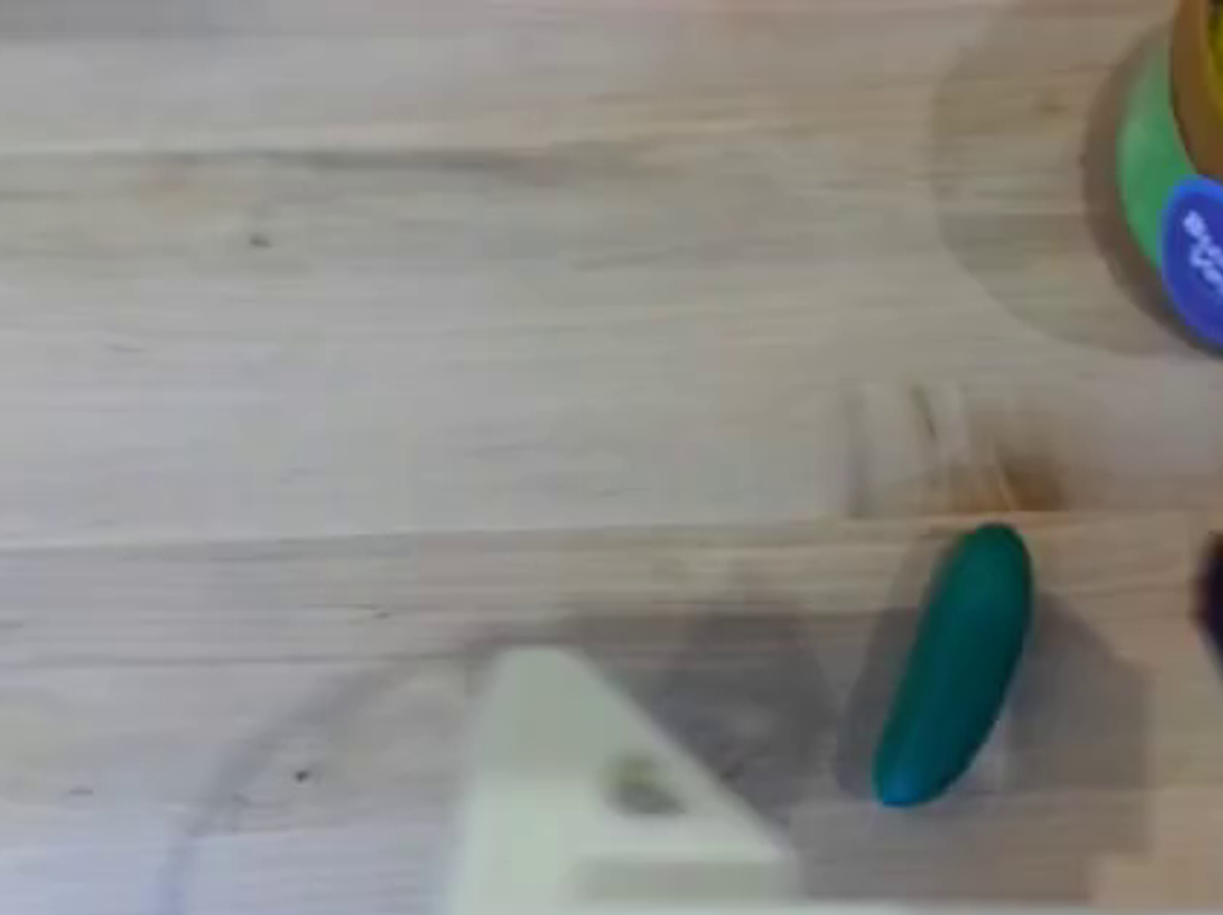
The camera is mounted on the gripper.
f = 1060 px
For a two-finger grasp, how wide is the vegetable located at x=954, y=666?
~0.029 m
How long is it, the vegetable located at x=954, y=666?
~0.087 m
